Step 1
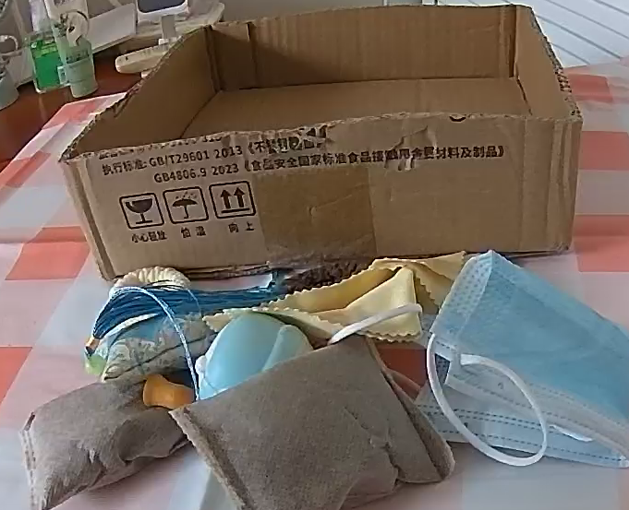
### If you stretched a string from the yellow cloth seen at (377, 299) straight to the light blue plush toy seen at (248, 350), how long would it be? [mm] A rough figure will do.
That's roughly 56 millimeters.

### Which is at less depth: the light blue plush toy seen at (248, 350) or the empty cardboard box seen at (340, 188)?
The light blue plush toy, by the look of it.

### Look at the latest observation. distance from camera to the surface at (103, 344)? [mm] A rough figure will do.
Close to 279 millimeters.

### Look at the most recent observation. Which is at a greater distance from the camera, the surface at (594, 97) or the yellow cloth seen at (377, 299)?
The surface at (594, 97) is more distant.

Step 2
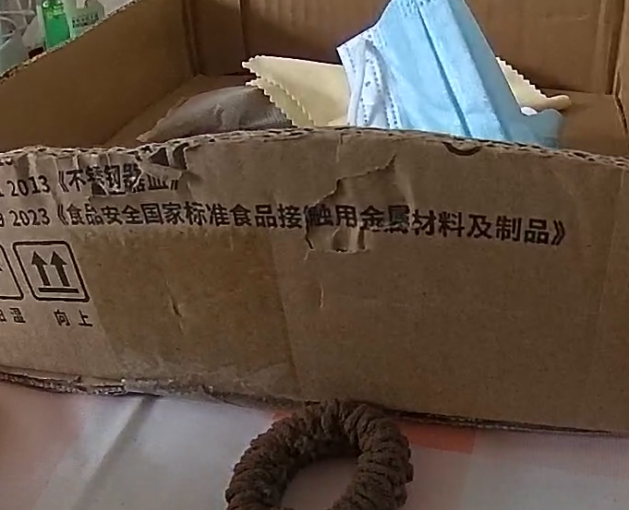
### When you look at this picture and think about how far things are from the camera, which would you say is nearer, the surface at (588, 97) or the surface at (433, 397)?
I'd say the surface at (433, 397).

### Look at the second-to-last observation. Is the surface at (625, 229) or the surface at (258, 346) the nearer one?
The surface at (258, 346) is closer.

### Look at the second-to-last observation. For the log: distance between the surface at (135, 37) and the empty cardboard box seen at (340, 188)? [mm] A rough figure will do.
About 721 millimeters, straight-line.

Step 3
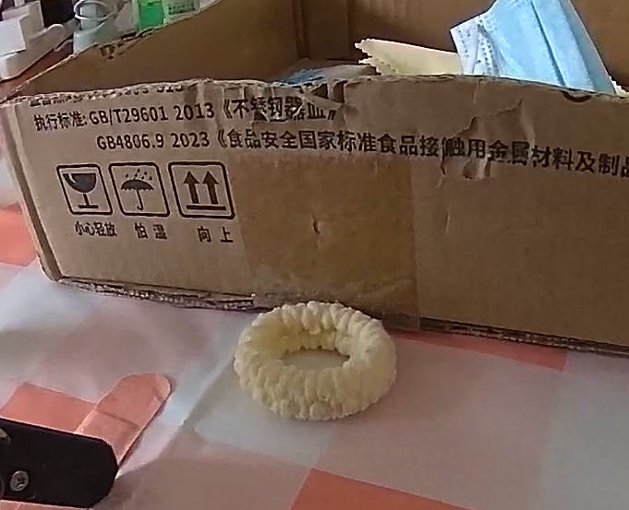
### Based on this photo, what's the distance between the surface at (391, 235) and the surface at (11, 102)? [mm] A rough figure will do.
They're about 141 millimeters apart.

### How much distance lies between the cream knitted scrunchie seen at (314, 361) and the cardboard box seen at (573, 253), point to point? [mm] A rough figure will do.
They're about 81 millimeters apart.

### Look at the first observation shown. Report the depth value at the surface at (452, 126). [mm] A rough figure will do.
The surface at (452, 126) sits about 302 millimeters away.

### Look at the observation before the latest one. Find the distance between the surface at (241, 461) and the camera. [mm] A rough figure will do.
That's 160 millimeters.

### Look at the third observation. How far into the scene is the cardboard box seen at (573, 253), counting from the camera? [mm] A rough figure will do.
Maybe 176 millimeters.

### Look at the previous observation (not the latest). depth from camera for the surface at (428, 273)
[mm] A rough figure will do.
The surface at (428, 273) sits about 146 millimeters away.

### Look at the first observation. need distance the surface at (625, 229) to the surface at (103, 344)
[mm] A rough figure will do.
Close to 275 millimeters.

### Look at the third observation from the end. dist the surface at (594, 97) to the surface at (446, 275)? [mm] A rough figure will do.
It's about 283 millimeters.

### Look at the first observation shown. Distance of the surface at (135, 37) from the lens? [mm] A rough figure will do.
I'd say 932 millimeters.

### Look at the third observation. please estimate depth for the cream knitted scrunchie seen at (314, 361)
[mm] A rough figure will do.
It's 202 millimeters away.

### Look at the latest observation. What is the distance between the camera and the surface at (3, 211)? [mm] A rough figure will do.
Looks like 332 millimeters.

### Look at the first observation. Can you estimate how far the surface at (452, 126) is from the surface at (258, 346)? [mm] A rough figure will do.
Best guess: 133 millimeters.

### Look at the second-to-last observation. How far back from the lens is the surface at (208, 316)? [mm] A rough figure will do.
The surface at (208, 316) sits about 172 millimeters away.

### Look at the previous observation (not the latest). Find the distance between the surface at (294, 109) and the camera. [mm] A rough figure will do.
About 291 millimeters.

